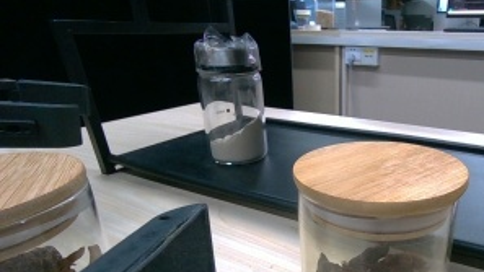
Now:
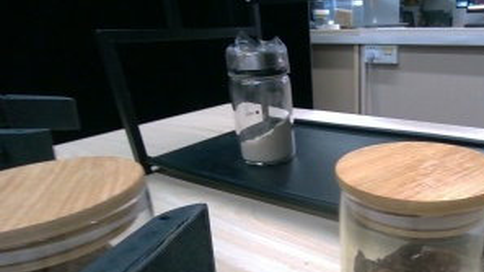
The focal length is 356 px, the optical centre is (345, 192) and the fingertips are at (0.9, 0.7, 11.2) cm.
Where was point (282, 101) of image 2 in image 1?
[254, 100]
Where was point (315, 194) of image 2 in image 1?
[286, 195]
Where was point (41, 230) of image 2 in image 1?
out of view
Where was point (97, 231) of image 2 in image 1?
[26, 232]
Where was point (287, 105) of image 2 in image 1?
[258, 103]
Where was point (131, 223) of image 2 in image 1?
[69, 224]
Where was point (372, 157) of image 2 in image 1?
[332, 156]
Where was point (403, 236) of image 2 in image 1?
[364, 239]
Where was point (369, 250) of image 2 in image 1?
[331, 253]
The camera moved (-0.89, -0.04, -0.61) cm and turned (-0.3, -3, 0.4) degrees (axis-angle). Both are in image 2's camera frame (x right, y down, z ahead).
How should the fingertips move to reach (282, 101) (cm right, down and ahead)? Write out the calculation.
In image 1: (254, 100)
Lens distortion: small
Corrected for the turn = (254, 100) rotated by (0.3, 3, -0.4) degrees = (273, 100)
Disparity in x = 273 - 282 = -9 px, too small to triangulate
Depth by eye: about 34.0 cm
Right of the camera = (x - centre x) * depth / focal length = (282 - 345) * 34.0 / 356 = -6.0 cm
Down from the camera = (y - centre y) * depth / focal length = (101 - 192) * 34.0 / 356 = -8.7 cm
Offset = (right, down, depth) - fingertips = (-6.0, -8.7, 34.0) - (0.9, 0.7, 11.2) = (-6.9, -9.4, 22.8) cm
Would closing now pinch that exact spot? no
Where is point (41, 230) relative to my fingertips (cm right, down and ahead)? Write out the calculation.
In image 1: out of view, so can't triangulate
Depth by eye: about 10.4 cm
Right of the camera = (x - centre x) * depth / focal length = (41 - 345) * 10.4 / 356 = -8.9 cm
Down from the camera = (y - centre y) * depth / focal length = (230 - 192) * 10.4 / 356 = 1.1 cm
Offset = (right, down, depth) - fingertips = (-8.9, 1.1, 10.4) - (0.9, 0.7, 11.2) = (-9.8, 0.4, -0.8) cm
Would closing now pinch that exact spot? no
